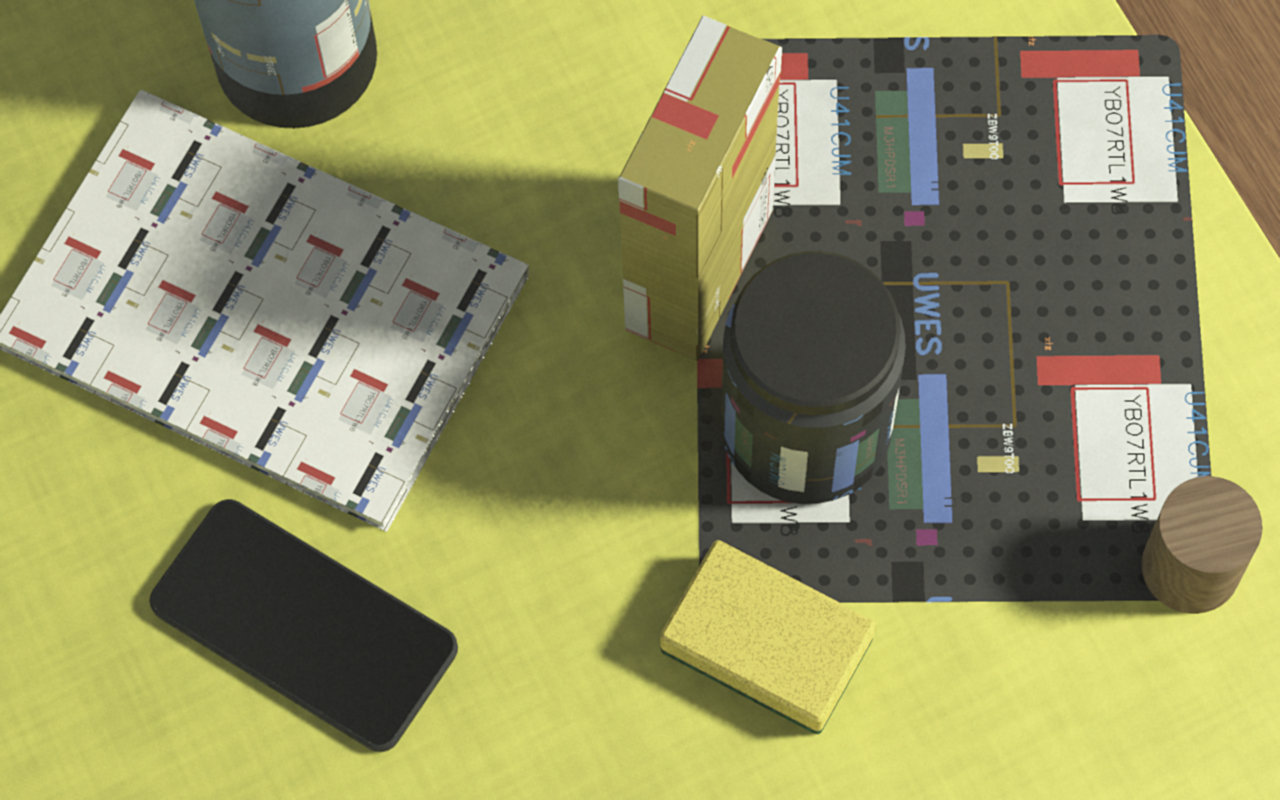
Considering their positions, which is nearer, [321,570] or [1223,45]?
[321,570]

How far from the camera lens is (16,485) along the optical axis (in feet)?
5.283

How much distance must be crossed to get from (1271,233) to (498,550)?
1176 millimetres

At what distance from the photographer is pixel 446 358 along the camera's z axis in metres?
1.619

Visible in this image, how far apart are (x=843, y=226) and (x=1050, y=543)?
8.01 inches

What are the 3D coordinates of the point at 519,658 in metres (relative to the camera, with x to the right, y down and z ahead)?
(-0.060, 0.129, 1.572)

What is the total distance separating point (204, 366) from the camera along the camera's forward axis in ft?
5.312

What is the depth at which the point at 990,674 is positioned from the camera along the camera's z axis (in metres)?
1.565

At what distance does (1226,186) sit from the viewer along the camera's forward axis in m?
1.662

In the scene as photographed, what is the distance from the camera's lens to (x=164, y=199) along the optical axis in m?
1.655

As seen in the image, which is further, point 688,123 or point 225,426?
point 225,426

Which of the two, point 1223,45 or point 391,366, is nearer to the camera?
point 391,366

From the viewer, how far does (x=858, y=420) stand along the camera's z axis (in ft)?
4.916

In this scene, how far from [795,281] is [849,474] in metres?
0.119

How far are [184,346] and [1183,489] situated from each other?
1.683 ft

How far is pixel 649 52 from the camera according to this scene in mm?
1697

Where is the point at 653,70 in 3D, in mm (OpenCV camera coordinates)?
(7, -177, 1693)
